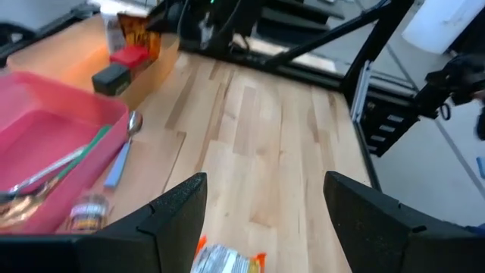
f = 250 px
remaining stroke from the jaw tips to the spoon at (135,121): 12.1 inches
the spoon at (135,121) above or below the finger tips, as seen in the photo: above
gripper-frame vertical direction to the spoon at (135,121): down
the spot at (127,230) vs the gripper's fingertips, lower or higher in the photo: lower
